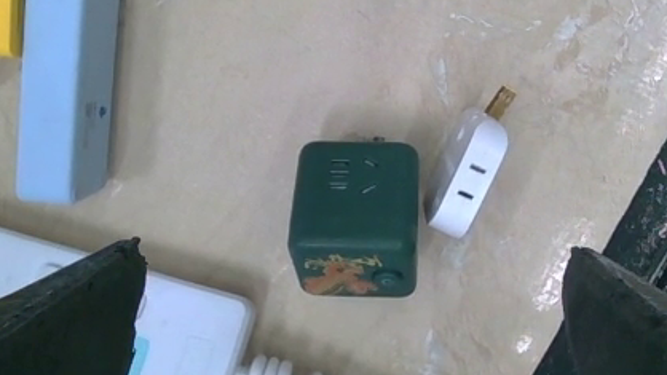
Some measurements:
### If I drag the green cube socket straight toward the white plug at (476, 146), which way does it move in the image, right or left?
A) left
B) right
B

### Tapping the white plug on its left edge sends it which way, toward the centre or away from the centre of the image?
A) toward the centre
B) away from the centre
B

